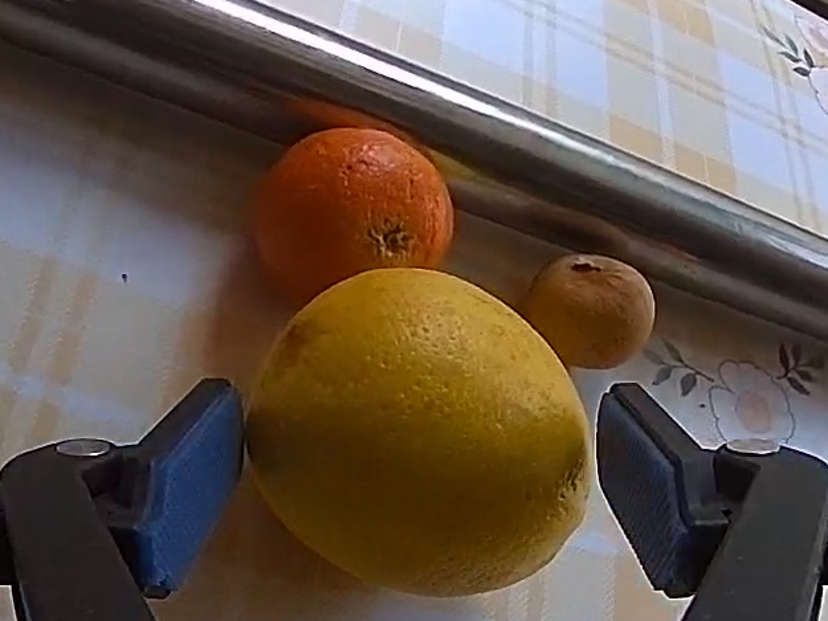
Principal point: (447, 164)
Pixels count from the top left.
- Measured from the camera, what are the coordinates of the lemon along x forward, y left, z up? Please use mm.
= (147, 0, -46)
